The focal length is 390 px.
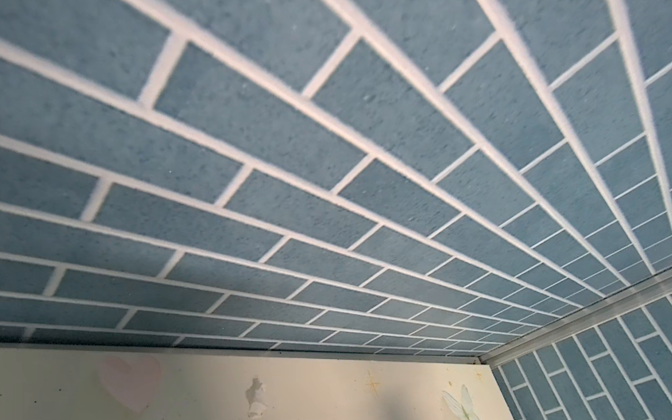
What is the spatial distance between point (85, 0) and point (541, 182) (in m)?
0.323

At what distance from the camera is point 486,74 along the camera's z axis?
0.225m

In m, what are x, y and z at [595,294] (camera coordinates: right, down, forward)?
(0.474, 0.151, 0.735)

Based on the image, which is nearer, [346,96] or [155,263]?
[346,96]

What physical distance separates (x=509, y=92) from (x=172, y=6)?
184 millimetres

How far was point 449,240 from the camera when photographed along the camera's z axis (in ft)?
1.201

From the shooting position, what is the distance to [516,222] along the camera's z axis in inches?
14.87

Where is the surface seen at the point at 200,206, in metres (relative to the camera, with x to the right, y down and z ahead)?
(-0.083, -0.001, 0.229)

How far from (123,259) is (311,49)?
17.1 centimetres

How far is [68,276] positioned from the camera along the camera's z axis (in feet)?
0.781

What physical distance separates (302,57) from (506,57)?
110mm

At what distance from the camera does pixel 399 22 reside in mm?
185

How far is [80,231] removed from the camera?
0.699ft

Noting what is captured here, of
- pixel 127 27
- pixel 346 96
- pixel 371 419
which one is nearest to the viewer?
pixel 127 27

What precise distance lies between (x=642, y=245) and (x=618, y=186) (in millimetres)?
261

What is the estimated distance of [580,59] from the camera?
0.241 m

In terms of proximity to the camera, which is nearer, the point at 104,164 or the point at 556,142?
the point at 104,164

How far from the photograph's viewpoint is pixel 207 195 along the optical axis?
22.5 centimetres

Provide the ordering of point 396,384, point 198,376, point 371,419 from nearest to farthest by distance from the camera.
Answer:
point 198,376 → point 371,419 → point 396,384

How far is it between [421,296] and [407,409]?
19.8 centimetres

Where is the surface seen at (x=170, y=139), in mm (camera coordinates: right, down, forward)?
(-82, -31, 189)

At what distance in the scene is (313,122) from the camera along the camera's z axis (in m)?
0.210

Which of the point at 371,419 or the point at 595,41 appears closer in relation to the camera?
the point at 595,41
